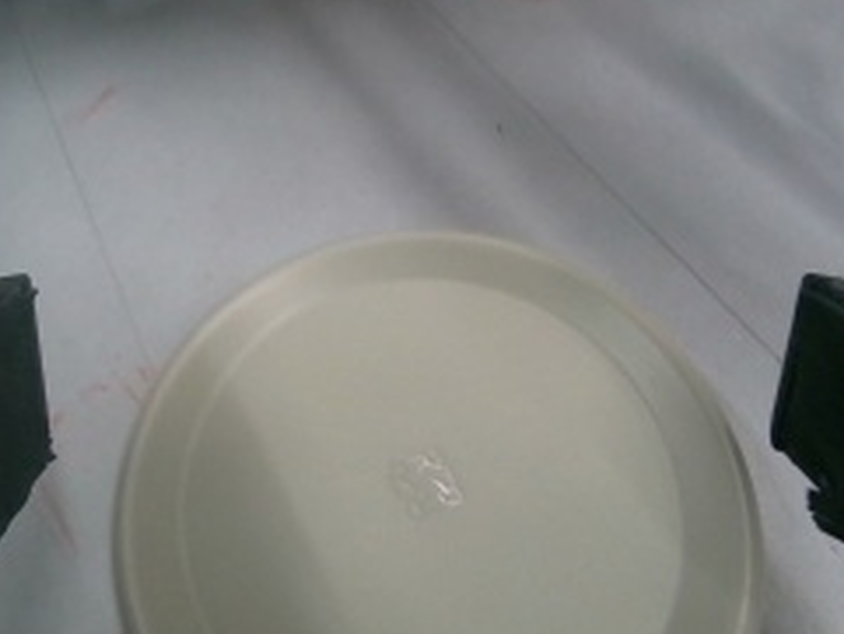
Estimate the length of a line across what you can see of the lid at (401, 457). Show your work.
Real span: about 9.4 cm
Opposite edges: (131, 457), (737, 457)
Span in the image = 737 - 131 = 606 px
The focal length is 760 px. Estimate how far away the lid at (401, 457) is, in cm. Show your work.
Depth = focal length * real span / span in the image = 760 * 9.4 / 606 = 11.8 cm
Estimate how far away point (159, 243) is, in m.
0.15
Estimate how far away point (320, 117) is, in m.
0.17
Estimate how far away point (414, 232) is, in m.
0.14
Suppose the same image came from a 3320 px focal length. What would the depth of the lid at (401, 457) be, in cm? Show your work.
Depth = focal length * real span / span in the image = 3320 * 9.4 / 606 = 51.5 cm
